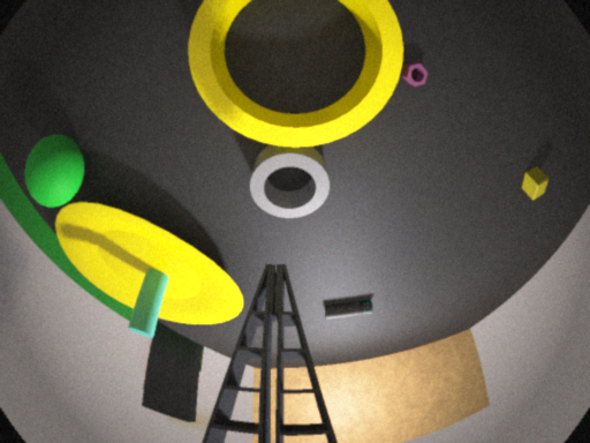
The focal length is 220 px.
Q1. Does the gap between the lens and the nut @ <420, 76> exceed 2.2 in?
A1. yes

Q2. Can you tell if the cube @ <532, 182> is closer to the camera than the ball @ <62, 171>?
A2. no

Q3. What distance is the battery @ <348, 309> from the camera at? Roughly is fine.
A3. about 11 in

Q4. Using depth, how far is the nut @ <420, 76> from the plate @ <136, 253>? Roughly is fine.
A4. about 12 in

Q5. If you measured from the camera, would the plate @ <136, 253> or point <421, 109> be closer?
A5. point <421, 109>

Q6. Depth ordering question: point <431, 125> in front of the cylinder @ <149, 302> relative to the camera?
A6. yes

